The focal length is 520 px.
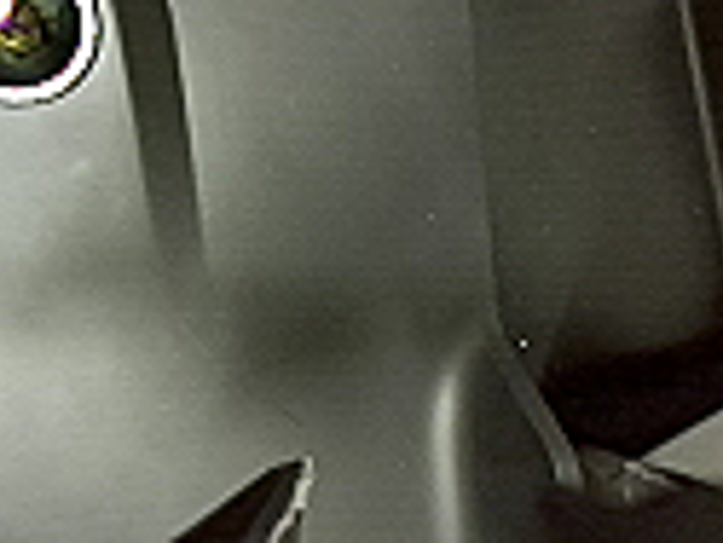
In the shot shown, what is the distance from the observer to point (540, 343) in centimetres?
26.9

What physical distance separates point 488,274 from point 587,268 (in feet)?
0.28

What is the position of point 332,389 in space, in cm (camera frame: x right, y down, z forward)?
(-1.2, 4.8, 20.7)

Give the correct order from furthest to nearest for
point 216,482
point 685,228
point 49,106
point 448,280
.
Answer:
point 685,228 → point 448,280 → point 216,482 → point 49,106

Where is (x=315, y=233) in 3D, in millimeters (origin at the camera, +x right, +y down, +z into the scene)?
(-18, -15, 205)

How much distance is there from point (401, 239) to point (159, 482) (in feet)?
0.43

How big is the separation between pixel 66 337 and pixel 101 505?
0.199 feet

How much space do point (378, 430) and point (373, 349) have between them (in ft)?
0.11

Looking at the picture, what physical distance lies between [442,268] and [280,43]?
11.0 centimetres

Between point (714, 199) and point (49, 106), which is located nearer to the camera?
point (49, 106)

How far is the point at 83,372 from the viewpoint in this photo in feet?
0.59

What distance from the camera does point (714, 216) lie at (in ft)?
1.01

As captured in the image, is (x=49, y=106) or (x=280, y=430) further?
(x=280, y=430)

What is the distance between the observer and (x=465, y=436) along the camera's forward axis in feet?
0.71

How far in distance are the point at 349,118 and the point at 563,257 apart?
143 millimetres

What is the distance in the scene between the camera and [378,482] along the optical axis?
0.21 metres

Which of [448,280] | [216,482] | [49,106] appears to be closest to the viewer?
[49,106]

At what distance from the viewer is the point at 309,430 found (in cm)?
20.5

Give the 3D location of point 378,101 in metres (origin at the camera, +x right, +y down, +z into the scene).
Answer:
(0.007, -0.069, 0.212)

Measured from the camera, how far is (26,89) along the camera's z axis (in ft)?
0.55

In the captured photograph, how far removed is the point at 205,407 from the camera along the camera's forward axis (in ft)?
0.63

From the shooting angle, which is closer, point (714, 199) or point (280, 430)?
point (280, 430)

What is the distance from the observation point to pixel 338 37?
0.21 metres
